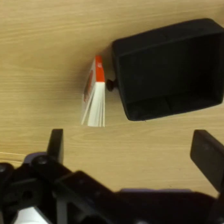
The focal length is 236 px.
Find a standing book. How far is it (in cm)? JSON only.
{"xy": [97, 92], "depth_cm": 36.9}
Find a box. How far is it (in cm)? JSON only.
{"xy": [168, 36], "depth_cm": 37.0}
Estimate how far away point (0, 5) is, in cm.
39.1
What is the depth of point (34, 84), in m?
0.473
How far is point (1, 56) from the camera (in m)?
0.440
